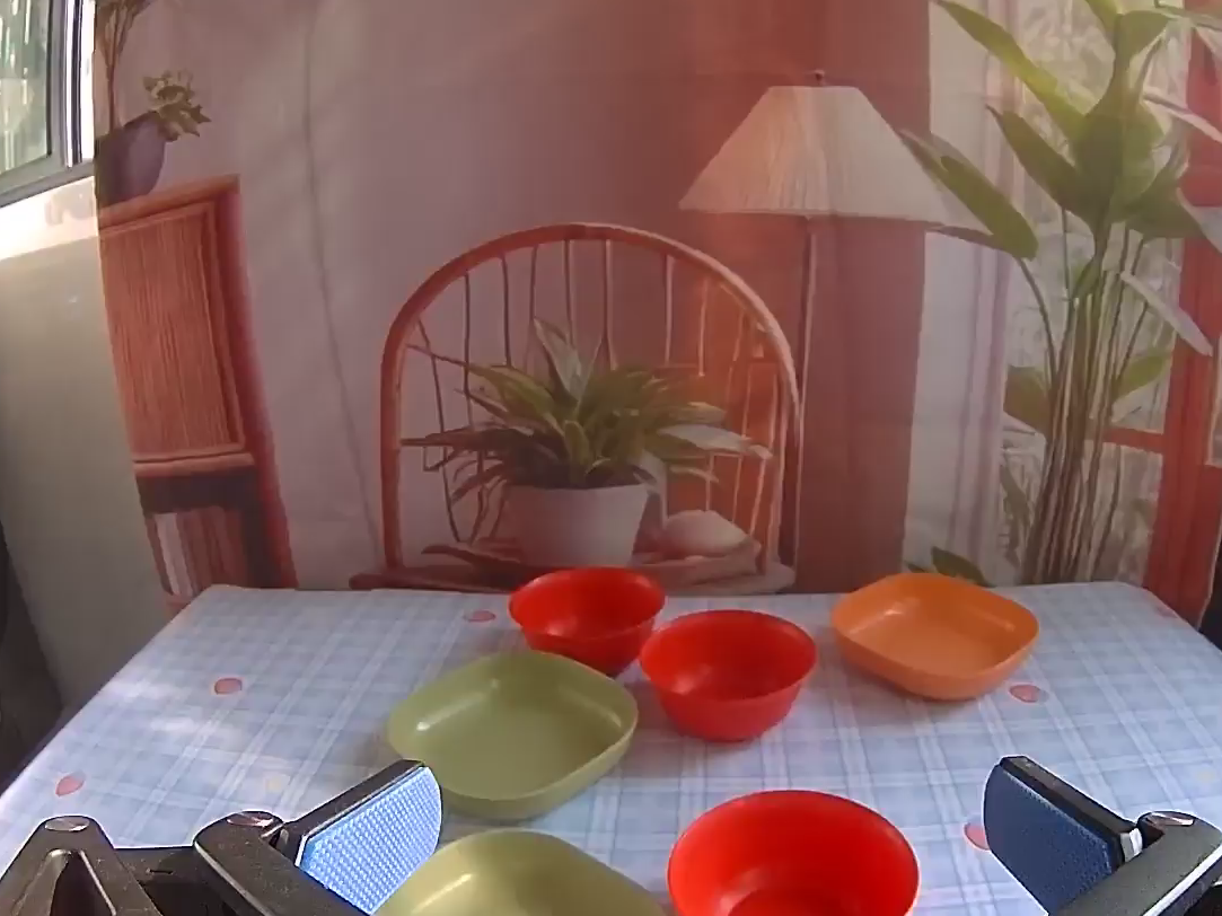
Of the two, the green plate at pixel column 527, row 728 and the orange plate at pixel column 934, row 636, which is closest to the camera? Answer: the green plate
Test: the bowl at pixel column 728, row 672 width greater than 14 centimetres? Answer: no
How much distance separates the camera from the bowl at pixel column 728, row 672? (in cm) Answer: about 61 centimetres
